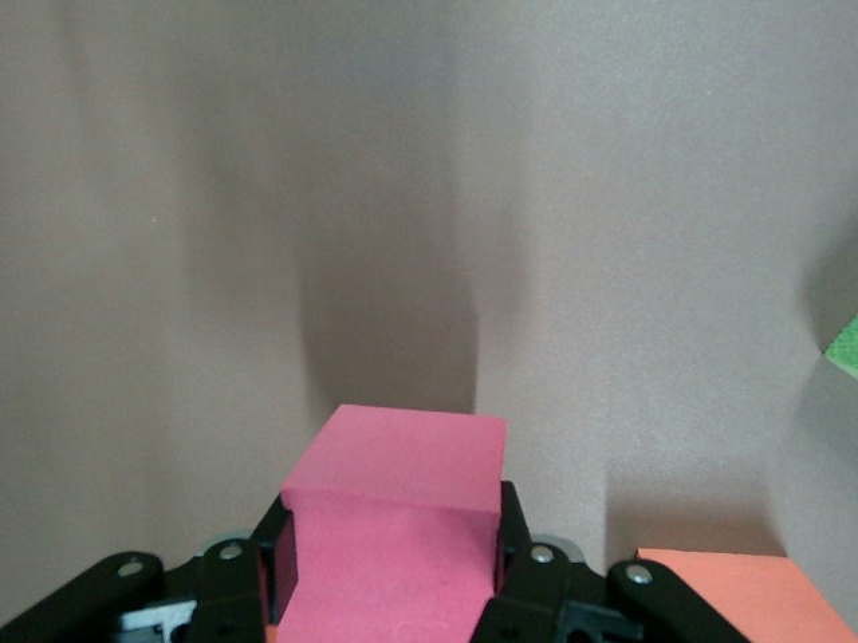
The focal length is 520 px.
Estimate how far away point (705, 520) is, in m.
0.22
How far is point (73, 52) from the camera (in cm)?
22.8
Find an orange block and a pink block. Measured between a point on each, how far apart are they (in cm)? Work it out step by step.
Orange block: pixel (764, 595), depth ~ 19.5 cm
Pink block: pixel (392, 494), depth ~ 13.1 cm
Gap in the image plane ~ 14.8 cm
Depth gap = 19.5 - 13.1 = 6.4 cm
Total distance = sqrt(gap in the image plane**2 + depth gap**2) = sqrt(14.8**2 + 6.4**2) = 16.1 cm
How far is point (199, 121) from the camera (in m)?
0.22
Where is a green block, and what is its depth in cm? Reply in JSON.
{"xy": [838, 354], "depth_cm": 20.0}
